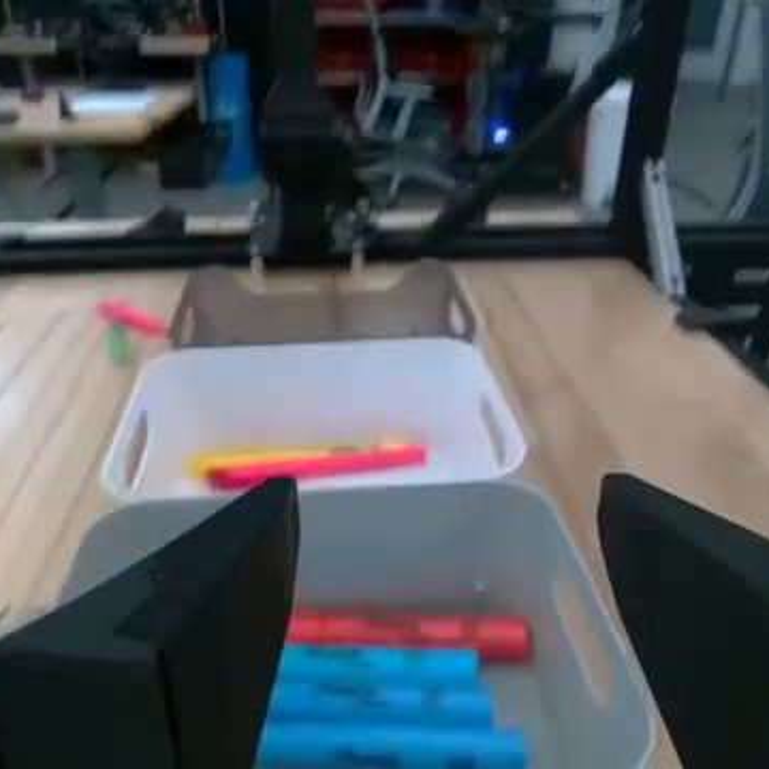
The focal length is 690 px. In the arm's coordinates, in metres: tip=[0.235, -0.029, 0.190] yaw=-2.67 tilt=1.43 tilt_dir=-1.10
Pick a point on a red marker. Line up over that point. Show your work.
Red marker: pixel (494, 633)
Going straight down, the gripper lands: below the picture
Error right in the picture: about 0.037 m
Error up in the picture: about 0.137 m
Picture right, in the arm's axes = (cos(yaw), sin(yaw)) = (cos(-2.67), sin(-2.67)) = (-0.891, -0.454)
Picture up, in the arm's axes = (-sin(yaw), cos(yaw)) = (0.454, -0.891)
Move = error right * picture right + error up * picture up = 0.037 * (-0.891, -0.454) + 0.137 * (0.454, -0.891) = (0.029, -0.139) m
Target = tip + move = (0.235, -0.029) + (0.029, -0.139) = (0.264, -0.168) m
Length of the move = sqrt(0.029^2 + (-0.139)^2) = 0.142 m
Already lined up (within 0.02 m)? 0.142 >= 0.02, so no
